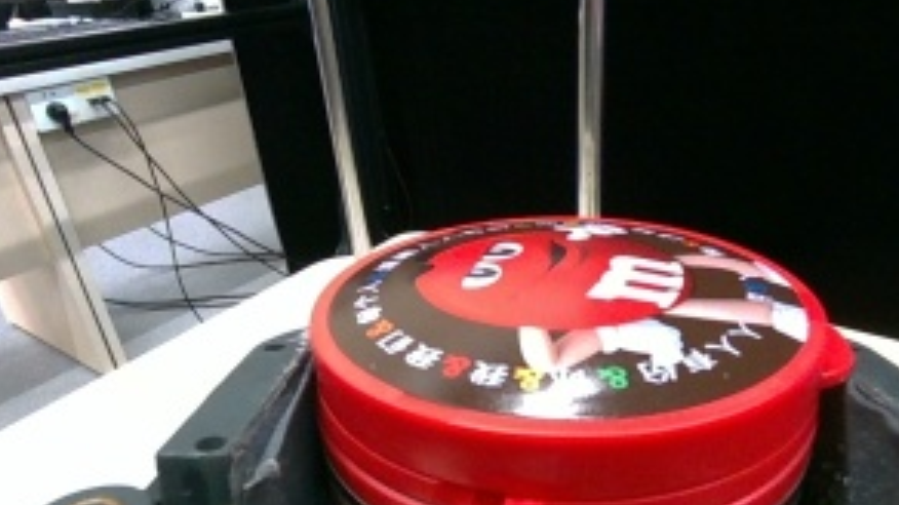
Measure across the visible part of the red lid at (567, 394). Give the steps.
True span ≈ 5.6 cm
Edge pixels: (321, 394), (817, 394)
Span in pixels = 817 - 321 = 496 px
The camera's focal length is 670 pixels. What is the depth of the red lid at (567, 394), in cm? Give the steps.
Depth = focal length · true span / span in pixels = 670 · 5.6 / 496 = 7.6 cm
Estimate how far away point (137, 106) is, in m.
1.40
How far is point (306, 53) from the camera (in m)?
1.31
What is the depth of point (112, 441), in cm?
32.6
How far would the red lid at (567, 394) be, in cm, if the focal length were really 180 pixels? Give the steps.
Depth = focal length · true span / span in pixels = 180 · 5.6 / 496 = 2.0 cm
